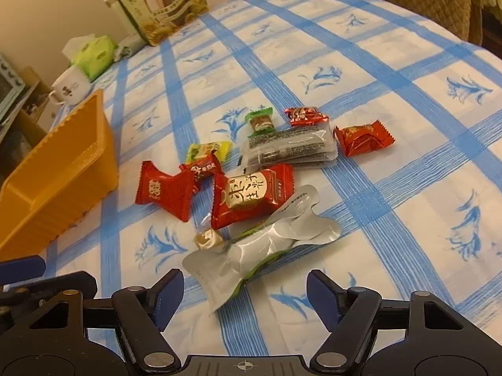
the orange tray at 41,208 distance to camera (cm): 28.0
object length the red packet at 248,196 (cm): 6.6
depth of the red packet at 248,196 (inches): 8.7
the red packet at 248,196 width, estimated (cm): 3.4
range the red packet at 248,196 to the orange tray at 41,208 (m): 0.245
